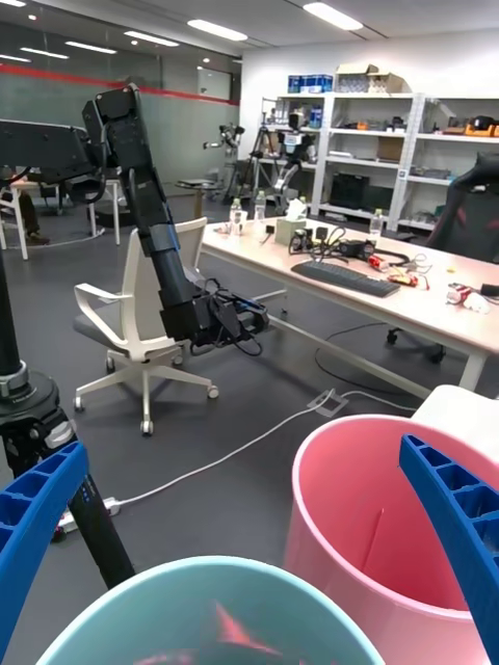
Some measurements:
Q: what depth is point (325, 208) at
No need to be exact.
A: Approximately 7.2m.
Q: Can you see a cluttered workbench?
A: yep
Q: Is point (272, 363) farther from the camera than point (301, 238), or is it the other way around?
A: It would be point (272, 363).
